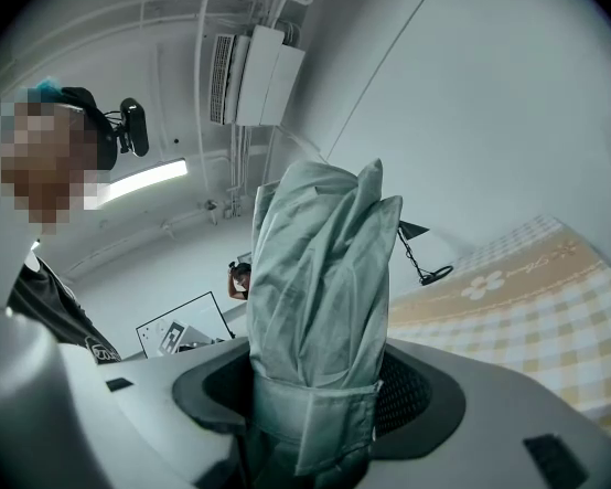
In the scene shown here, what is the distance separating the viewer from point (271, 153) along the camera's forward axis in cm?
236.0

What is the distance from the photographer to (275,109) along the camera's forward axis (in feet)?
4.970

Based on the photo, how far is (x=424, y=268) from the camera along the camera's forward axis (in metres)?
1.123

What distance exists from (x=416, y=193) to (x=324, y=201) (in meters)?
1.247

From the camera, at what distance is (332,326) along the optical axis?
7.4 cm

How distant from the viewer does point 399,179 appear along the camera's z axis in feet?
3.565

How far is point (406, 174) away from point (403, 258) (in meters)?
0.668

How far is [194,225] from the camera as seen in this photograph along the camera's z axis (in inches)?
107.42

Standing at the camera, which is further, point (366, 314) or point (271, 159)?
point (271, 159)

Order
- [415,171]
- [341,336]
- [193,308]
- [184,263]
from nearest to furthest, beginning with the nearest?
[341,336] → [415,171] → [193,308] → [184,263]

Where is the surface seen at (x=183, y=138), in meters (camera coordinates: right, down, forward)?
(-1.541, -1.353, 1.684)

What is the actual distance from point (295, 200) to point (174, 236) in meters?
3.270

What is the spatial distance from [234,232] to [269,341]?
317.8cm

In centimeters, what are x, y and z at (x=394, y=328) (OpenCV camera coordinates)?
(38.9, 36.6, 62.2)

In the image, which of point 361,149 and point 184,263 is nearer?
point 361,149

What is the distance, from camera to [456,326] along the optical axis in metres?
0.356

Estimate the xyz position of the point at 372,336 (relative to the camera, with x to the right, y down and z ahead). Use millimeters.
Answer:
(33, 46, 73)

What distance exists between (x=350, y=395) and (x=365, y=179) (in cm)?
12.0

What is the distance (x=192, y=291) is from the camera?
221.7 centimetres

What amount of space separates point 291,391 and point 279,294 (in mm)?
52

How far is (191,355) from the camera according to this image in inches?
2.54

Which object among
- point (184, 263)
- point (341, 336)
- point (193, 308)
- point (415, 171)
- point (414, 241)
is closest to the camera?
point (341, 336)
